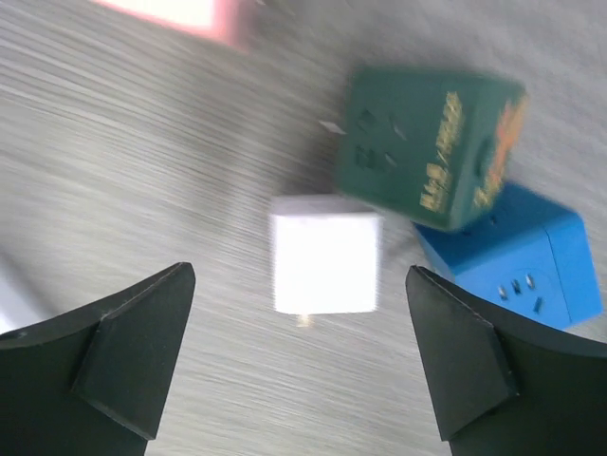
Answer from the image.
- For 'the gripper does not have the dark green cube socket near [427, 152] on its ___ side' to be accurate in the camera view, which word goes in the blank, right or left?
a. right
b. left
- b
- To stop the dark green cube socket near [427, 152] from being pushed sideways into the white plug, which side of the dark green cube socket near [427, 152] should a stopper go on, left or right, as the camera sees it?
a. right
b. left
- b
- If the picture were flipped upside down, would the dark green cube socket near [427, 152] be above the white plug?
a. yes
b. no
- b
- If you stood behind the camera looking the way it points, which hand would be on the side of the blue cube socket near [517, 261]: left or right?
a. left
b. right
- b
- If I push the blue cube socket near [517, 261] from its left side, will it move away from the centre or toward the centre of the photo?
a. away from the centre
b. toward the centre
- a
